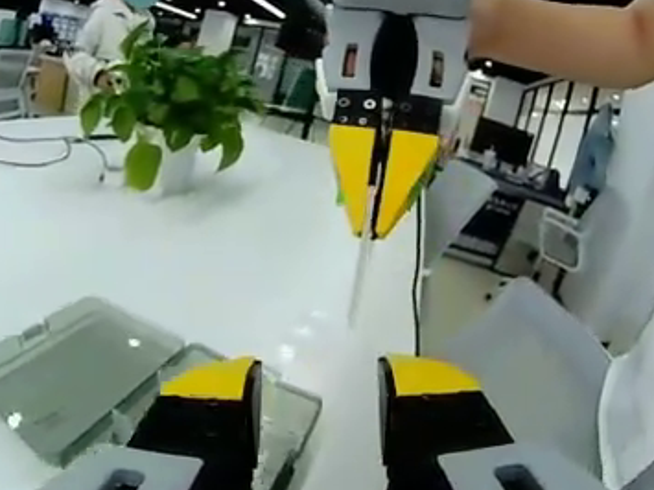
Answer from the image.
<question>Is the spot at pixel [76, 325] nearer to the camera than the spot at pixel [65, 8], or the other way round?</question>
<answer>The spot at pixel [76, 325].</answer>
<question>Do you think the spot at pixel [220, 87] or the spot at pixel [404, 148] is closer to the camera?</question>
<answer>The spot at pixel [404, 148].</answer>
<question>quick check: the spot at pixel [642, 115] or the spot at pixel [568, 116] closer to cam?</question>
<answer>The spot at pixel [642, 115].</answer>
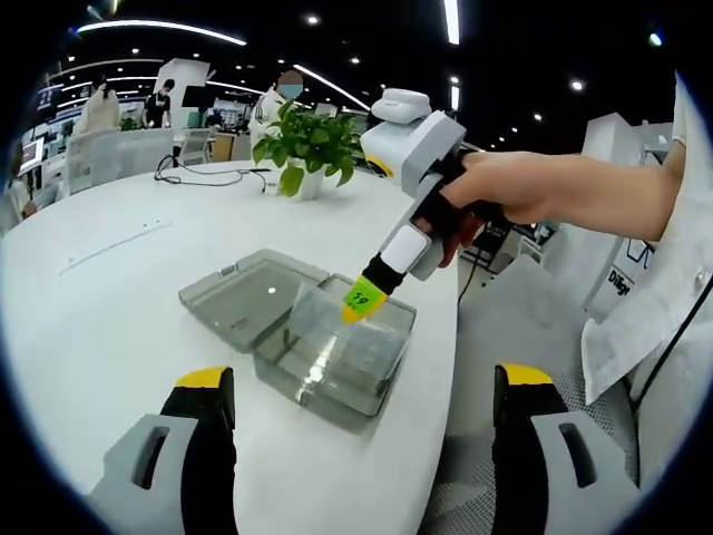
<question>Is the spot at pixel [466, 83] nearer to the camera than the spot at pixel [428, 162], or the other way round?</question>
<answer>The spot at pixel [428, 162].</answer>
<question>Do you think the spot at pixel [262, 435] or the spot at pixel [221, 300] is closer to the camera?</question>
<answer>The spot at pixel [262, 435].</answer>
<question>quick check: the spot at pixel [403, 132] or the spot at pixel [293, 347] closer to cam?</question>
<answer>The spot at pixel [403, 132].</answer>
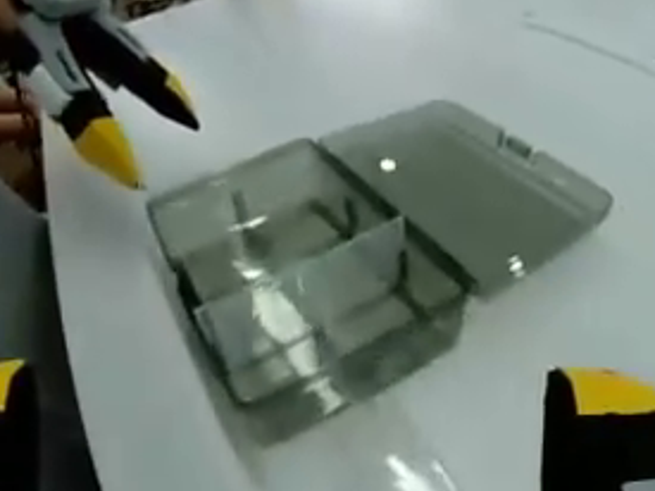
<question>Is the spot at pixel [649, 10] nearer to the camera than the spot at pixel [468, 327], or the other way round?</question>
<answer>The spot at pixel [468, 327].</answer>
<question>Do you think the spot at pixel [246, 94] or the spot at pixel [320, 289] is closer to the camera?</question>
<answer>The spot at pixel [320, 289].</answer>
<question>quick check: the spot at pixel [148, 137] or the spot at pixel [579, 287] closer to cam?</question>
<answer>The spot at pixel [579, 287].</answer>
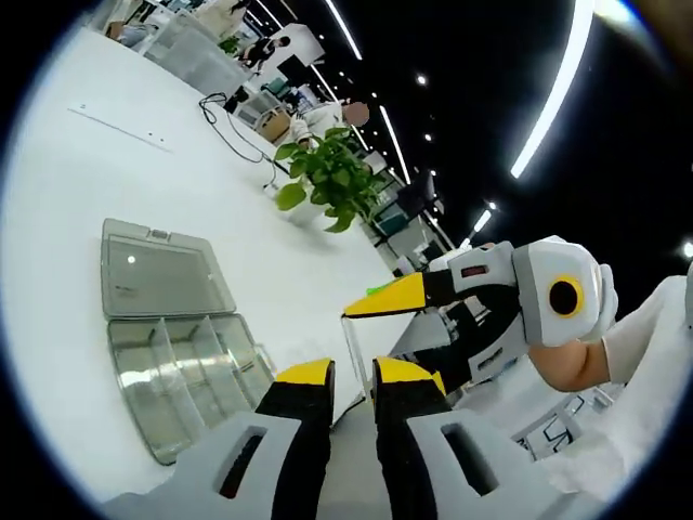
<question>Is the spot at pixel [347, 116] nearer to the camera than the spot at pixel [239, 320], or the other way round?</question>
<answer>The spot at pixel [239, 320].</answer>
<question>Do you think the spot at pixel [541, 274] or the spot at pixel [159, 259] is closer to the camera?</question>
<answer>The spot at pixel [541, 274].</answer>
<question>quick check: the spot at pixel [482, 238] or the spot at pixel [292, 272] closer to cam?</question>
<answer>The spot at pixel [292, 272].</answer>
